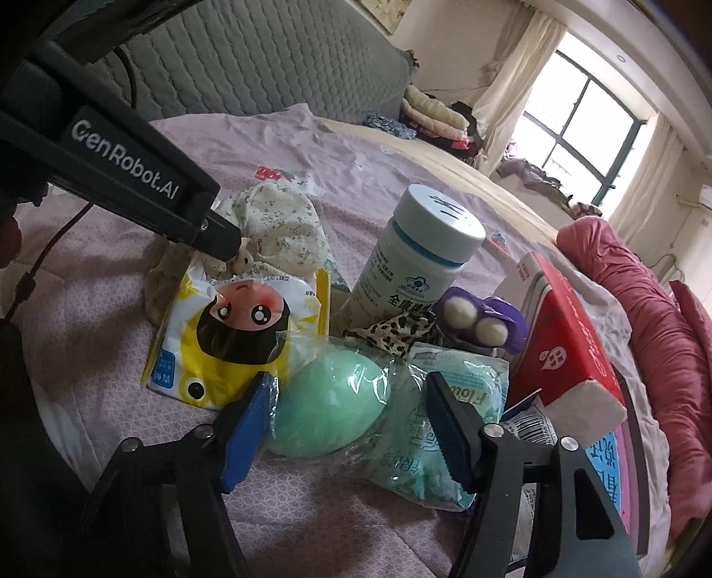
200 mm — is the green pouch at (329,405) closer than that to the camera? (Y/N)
Y
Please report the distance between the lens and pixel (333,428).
91 mm
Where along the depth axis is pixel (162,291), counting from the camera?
130 mm
